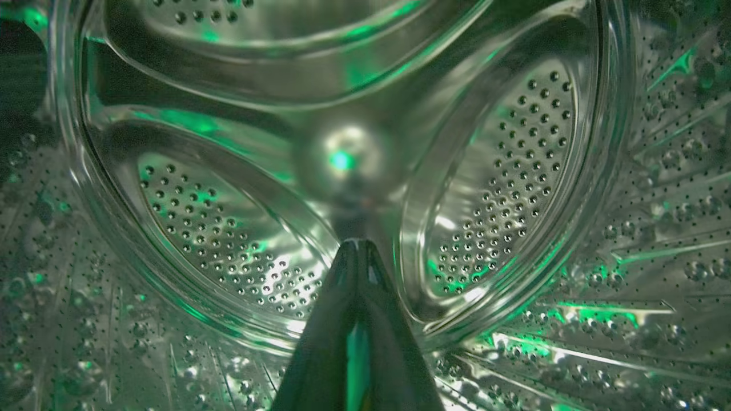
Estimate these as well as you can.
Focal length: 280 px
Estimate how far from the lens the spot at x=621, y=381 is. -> I'd say 19.7cm.
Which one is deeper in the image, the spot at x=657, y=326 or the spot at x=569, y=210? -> The spot at x=569, y=210 is farther.
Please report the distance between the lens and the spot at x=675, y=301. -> Roughly 18.5cm from the viewpoint.
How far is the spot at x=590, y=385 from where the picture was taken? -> Maybe 21.2cm.
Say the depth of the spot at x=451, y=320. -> Estimated at 29.0cm.
